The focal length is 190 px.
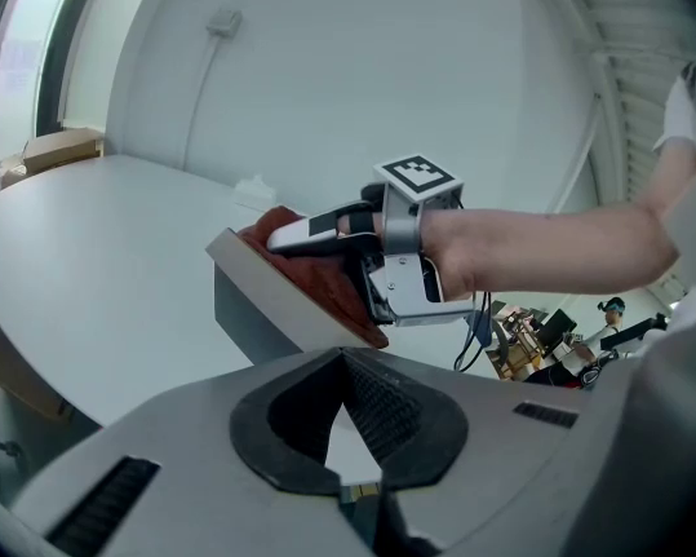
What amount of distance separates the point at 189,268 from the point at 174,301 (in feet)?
0.21

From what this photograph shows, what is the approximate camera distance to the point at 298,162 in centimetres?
52.1

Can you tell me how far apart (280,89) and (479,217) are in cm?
62.3

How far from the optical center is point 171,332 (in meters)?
0.17

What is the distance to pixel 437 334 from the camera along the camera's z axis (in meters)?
0.41

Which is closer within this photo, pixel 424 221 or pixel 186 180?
pixel 424 221

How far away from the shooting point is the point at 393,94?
1.448ft

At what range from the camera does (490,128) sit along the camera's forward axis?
53.9 centimetres

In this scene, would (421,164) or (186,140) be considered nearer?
(421,164)

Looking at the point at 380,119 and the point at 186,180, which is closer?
the point at 186,180

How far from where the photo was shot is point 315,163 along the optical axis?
0.53m

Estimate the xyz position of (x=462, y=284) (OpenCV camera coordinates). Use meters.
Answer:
(0.089, 0.006, 0.141)

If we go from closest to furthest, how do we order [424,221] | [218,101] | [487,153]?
[424,221], [218,101], [487,153]

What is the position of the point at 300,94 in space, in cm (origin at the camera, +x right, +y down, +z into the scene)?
(-13.1, -52.2, 40.6)

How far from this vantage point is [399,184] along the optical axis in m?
0.14

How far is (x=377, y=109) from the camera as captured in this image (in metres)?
0.46

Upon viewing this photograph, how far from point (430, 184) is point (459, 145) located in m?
0.67

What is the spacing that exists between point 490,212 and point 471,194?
0.73 m

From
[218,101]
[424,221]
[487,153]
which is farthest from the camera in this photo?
[487,153]

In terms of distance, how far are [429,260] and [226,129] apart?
667mm

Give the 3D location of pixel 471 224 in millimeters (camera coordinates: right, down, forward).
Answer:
(96, -40, 134)

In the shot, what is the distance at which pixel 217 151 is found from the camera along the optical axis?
45.6 cm

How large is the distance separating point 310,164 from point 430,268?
21.37 inches
